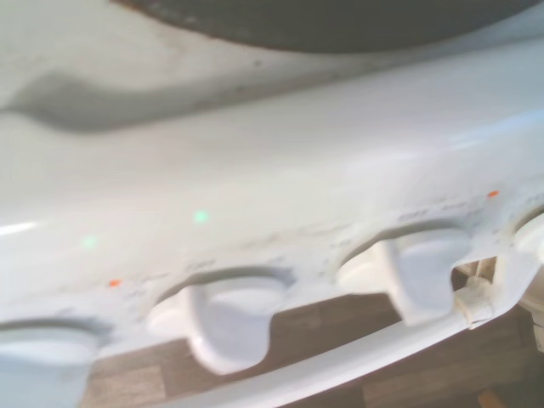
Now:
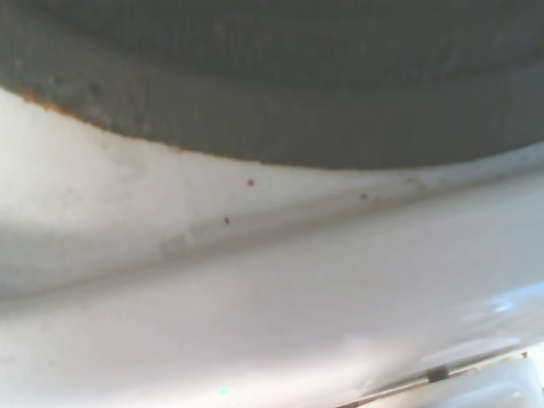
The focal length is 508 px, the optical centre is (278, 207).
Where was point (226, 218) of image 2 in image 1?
[239, 87]
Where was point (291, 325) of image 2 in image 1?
[281, 147]
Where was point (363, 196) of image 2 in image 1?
[334, 74]
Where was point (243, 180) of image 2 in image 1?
[252, 61]
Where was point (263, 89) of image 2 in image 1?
out of view
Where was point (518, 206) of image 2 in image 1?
[436, 76]
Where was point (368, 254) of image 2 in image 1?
[334, 104]
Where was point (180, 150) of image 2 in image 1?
[210, 38]
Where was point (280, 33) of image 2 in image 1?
out of view
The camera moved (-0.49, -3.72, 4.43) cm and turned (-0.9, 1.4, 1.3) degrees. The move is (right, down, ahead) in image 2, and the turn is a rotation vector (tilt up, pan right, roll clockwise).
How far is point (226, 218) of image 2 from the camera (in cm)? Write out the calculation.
Same point in image 1: (239, 87)
Lens distortion: small
With the camera's turn undone = (239, 87) rotated by (0.9, -1.4, -1.3) degrees = (223, 79)
Shift in y = 79 - 218 = -139 px
Pixels from centre = 79 - 207 = -128 px
Depth = (focal length * move down - pixels from centre * move ahead) / shift = (508 * (-3.72) - (-128) * 4.43) / (-139) = (-1889.76 - (-567.04)) / (-139) = -1322.72 / (-139) = 9.5 cm
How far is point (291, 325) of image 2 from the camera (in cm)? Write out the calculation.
Same point in image 1: (281, 147)
Lens distortion: small
With the camera's turn undone = (281, 147) rotated by (0.9, -1.4, -1.3) degrees = (267, 139)
Shift in y = 139 - 325 = -186 px
Pixels from centre = 139 - 207 = -68 px
Depth = (focal length * move down - pixels from centre * move ahead) / shift = (508 * (-3.72) - (-68) * 4.43) / (-186) = (-1889.76 - (-301.24)) / (-186) = -1588.52 / (-186) = 8.5 cm
